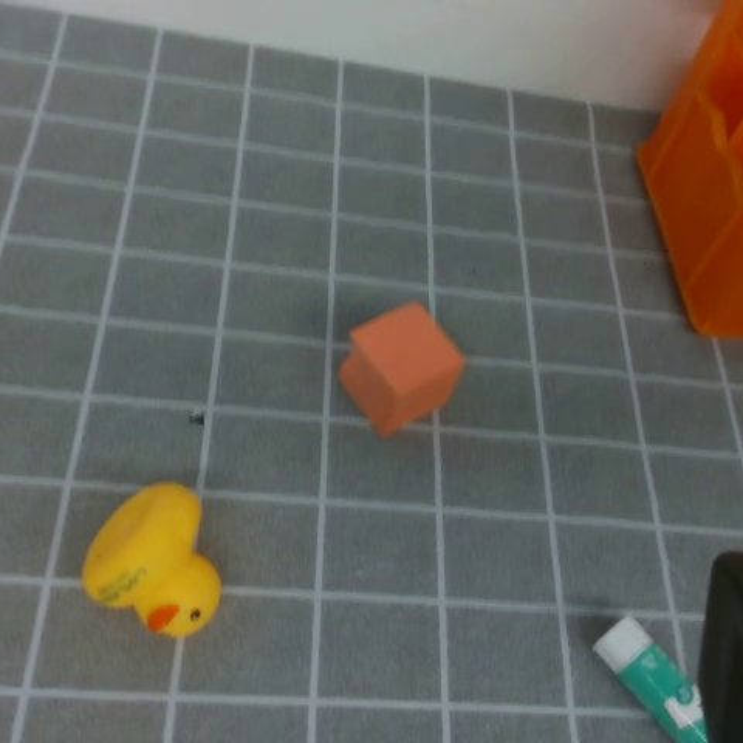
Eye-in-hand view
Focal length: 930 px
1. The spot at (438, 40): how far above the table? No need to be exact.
23mm
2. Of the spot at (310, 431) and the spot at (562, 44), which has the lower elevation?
The spot at (310, 431)
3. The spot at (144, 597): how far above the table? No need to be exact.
29mm
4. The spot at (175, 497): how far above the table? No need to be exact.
37mm
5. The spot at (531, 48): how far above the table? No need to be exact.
28mm
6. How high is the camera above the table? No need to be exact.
348mm
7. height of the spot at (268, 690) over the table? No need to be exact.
0mm
